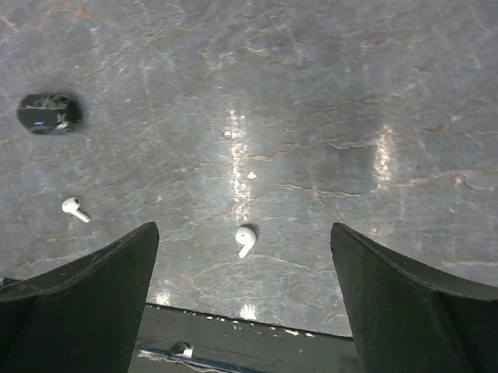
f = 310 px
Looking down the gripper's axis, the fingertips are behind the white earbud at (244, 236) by 6 centimeters.
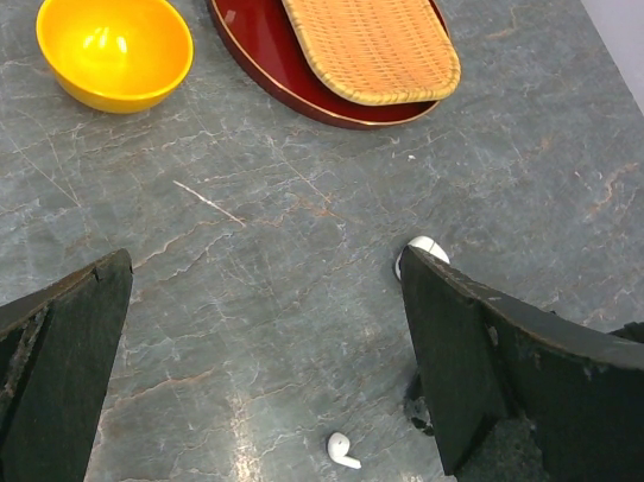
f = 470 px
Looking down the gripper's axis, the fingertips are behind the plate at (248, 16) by 37 centimeters.
